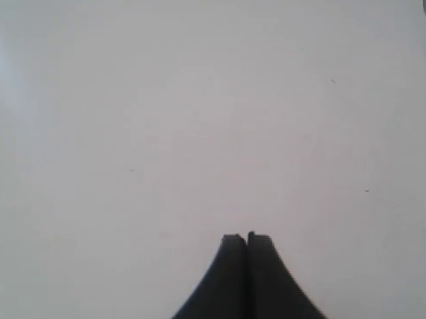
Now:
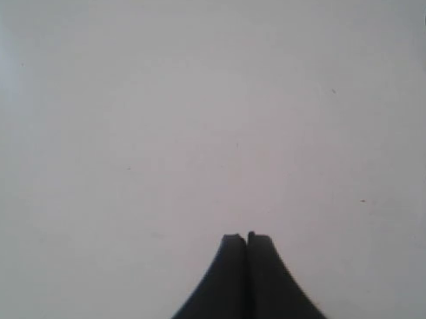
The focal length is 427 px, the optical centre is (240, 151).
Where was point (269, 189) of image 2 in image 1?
[270, 185]
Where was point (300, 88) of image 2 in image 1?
[298, 80]
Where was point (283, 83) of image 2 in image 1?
[281, 77]
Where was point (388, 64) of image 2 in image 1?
[386, 51]
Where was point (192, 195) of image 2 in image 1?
[192, 195]
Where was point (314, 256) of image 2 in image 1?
[318, 252]
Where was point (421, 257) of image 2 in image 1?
out of view
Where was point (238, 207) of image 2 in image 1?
[239, 205]
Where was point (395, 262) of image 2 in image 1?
[401, 253]
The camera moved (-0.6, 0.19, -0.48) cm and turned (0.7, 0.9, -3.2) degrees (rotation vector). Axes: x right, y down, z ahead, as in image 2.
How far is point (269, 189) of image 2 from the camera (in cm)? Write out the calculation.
Match in image 1: (270, 185)
Lens distortion: small
With the camera's turn undone = (270, 185) rotated by (-0.7, -0.9, 3.2) degrees = (261, 192)
Parallax in x = 261 - 269 = -8 px, too small to triangulate
Depth by eye ~ 32.0 cm
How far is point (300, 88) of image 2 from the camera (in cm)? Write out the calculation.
Match in image 1: (298, 80)
Lens distortion: small
With the camera's turn undone = (298, 80) rotated by (-0.7, -0.9, 3.2) degrees = (295, 89)
Parallax in x = 295 - 300 = -5 px, too small to triangulate
Depth by eye ~ 41.5 cm
